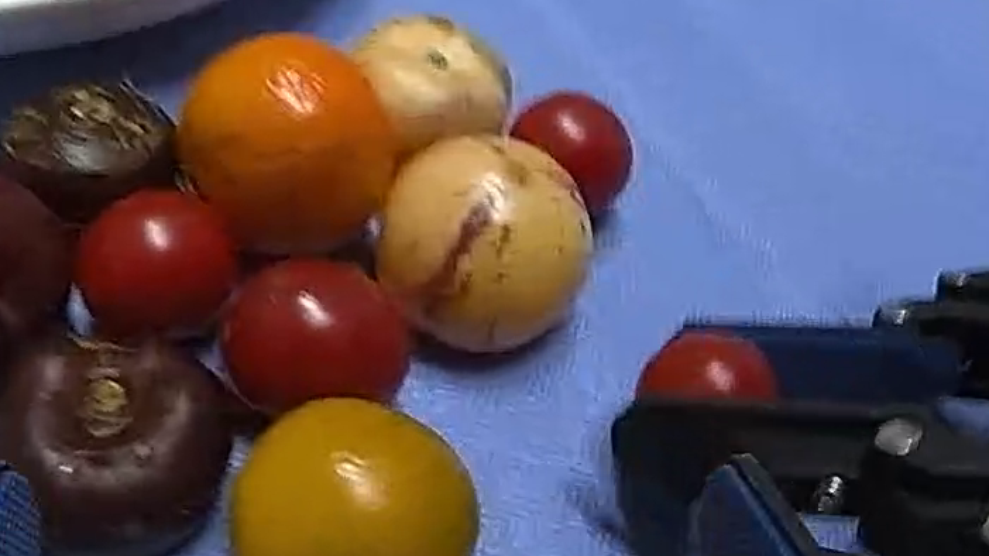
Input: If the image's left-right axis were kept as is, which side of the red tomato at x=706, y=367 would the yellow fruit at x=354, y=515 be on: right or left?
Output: left
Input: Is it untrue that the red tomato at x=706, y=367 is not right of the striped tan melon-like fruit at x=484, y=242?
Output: yes
